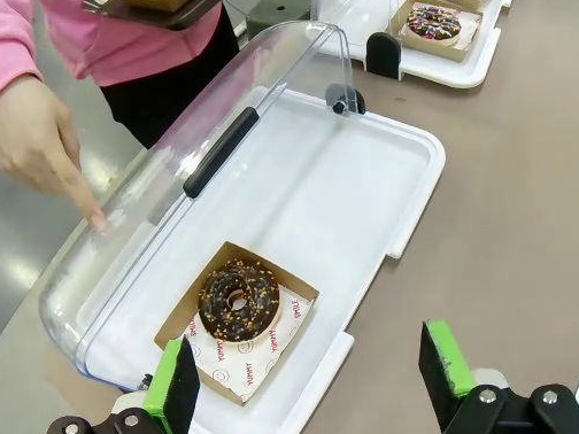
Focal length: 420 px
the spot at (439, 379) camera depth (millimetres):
111
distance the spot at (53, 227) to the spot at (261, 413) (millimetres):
1815
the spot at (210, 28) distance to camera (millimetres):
718
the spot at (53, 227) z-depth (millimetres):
1810
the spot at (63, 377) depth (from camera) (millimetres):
460
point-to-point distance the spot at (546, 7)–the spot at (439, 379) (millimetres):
867
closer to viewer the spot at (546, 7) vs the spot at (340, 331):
spot at (340, 331)
